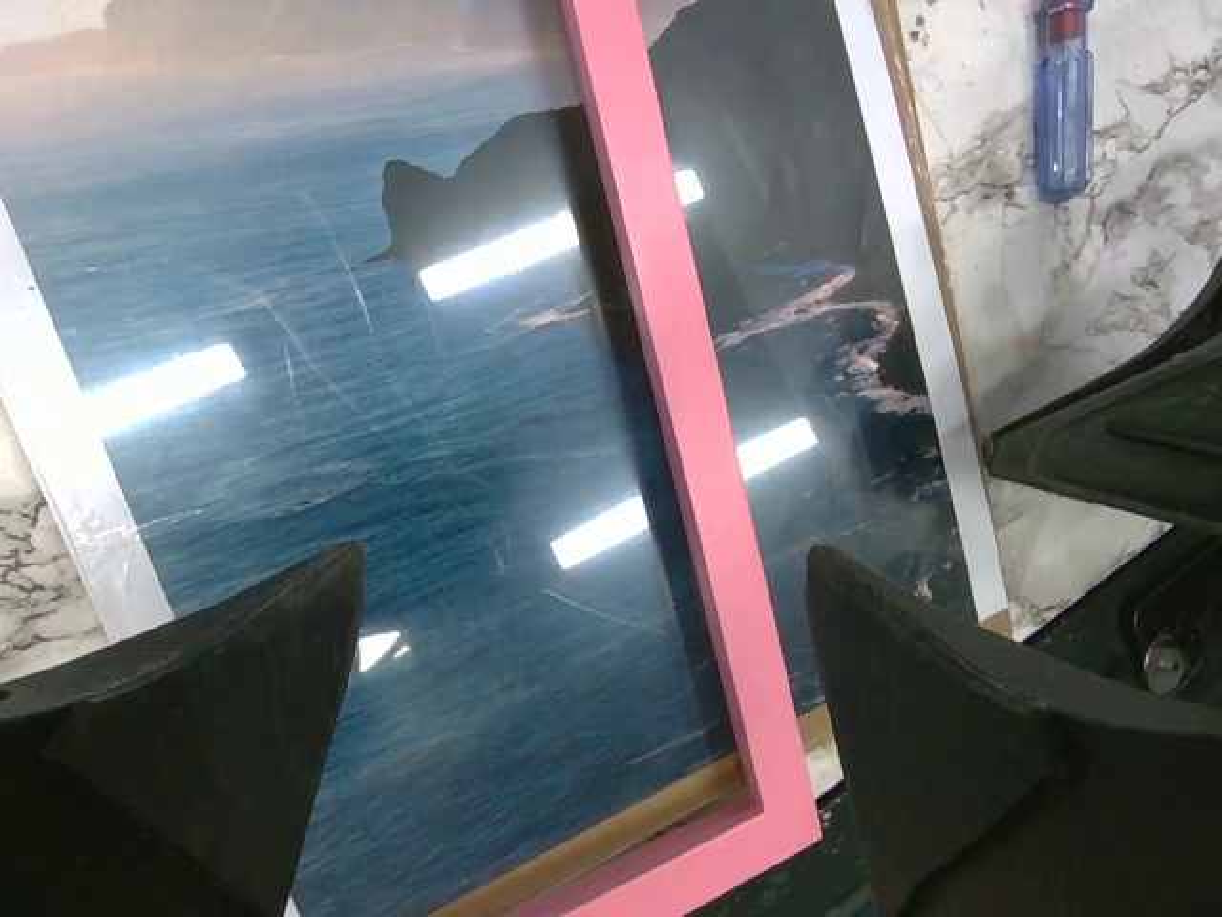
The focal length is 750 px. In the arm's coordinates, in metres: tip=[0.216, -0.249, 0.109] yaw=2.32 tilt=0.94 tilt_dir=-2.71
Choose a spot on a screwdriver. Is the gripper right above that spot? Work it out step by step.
Screwdriver: at (1066, 62)
Where the gripper would land: (477, 527)
Error right in the picture: about 0.245 m
Error up in the picture: about 0.190 m
Picture right, in the arm's axes = (cos(yaw), sin(yaw)) = (cos(2.32), sin(2.32)) = (-0.681, 0.732)
Picture up, in the arm's axes = (-sin(yaw), cos(yaw)) = (-0.732, -0.681)
Move = error right * picture right + error up * picture up = 0.245 * (-0.681, 0.732) + 0.190 * (-0.732, -0.681) = (-0.306, 0.050) m
Goal = tip + move = (0.216, -0.249) + (-0.306, 0.050) = (-0.090, -0.199) m
Distance to move = sqrt((-0.306)^2 + 0.050^2) = 0.310 m
Lined up (within 0.02 m)? 0.310 >= 0.02, so no
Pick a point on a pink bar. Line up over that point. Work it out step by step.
Pink bar: at (676, 874)
Where the gripper would land: (477, 527)
Error right in the picture: about 0.065 m
Error up in the picture: about -0.118 m
Picture right, in the arm's axes = (cos(yaw), sin(yaw)) = (cos(2.32), sin(2.32)) = (-0.681, 0.732)
Picture up, in the arm's axes = (-sin(yaw), cos(yaw)) = (-0.732, -0.681)
Move = error right * picture right + error up * picture up = 0.065 * (-0.681, 0.732) + (-0.118) * (-0.732, -0.681) = (0.042, 0.128) m
Goal = tip + move = (0.216, -0.249) + (0.042, 0.128) = (0.258, -0.121) m
Distance to move = sqrt(0.042^2 + 0.128^2) = 0.135 m
Lined up already (within 0.02 m)? 0.135 >= 0.02, so no
